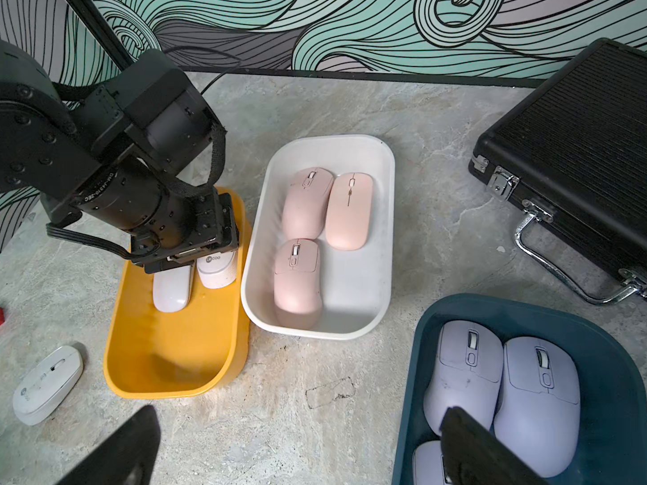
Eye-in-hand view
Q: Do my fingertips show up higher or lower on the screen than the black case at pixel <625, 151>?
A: lower
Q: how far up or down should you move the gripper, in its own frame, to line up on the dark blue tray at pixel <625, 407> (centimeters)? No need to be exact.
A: down 12 centimeters
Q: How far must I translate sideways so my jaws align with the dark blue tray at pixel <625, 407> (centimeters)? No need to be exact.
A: right 26 centimeters
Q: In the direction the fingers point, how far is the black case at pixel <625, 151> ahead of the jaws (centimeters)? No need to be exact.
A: 26 centimeters
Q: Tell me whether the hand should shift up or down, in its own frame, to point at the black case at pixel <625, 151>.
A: up
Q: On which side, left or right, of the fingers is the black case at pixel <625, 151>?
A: right
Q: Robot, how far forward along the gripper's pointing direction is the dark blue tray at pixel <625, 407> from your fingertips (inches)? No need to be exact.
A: 4 inches
